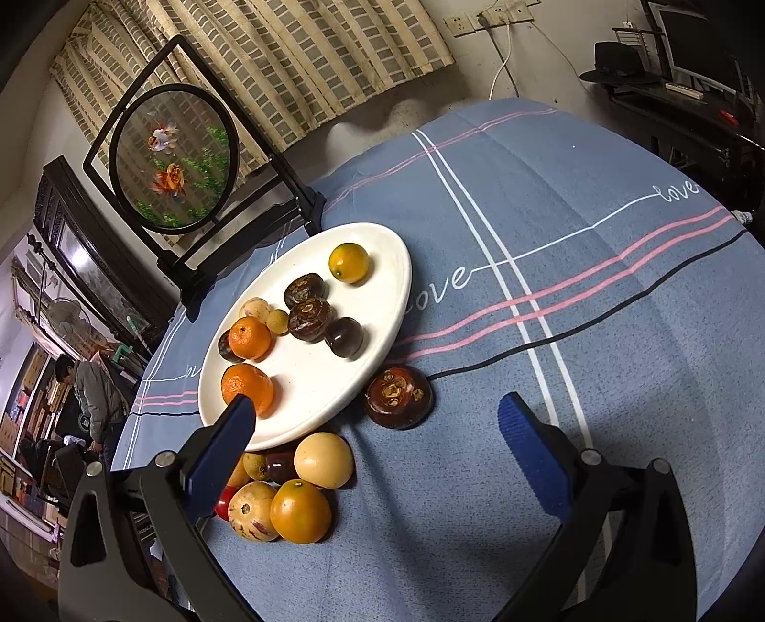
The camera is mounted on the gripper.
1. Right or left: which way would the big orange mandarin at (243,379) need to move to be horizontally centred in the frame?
right
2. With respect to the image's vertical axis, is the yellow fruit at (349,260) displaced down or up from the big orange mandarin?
up
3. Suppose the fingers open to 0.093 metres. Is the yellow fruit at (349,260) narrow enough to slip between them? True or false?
true
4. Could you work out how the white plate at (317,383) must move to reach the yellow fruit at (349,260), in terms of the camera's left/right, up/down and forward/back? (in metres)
0.022 to the right, 0.104 up, 0.038 forward
